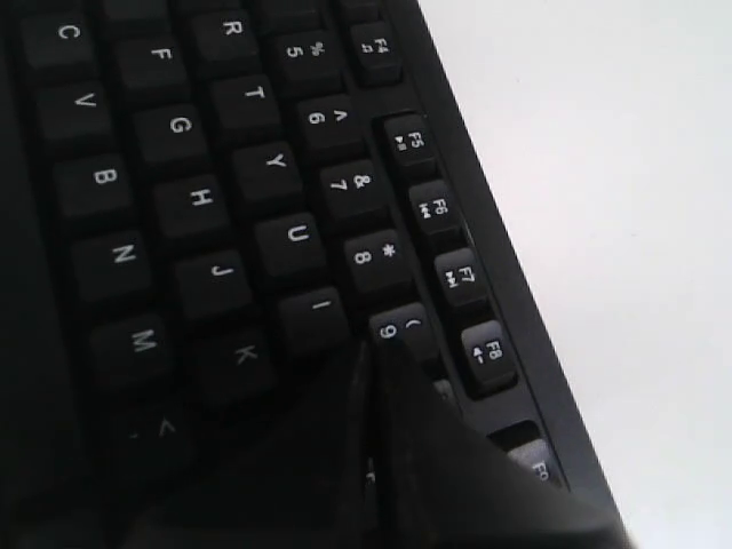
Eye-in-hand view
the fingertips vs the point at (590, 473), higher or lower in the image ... higher
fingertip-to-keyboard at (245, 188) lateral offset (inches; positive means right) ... -1.2
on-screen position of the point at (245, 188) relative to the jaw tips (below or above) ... above
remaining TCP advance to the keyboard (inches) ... 1.2
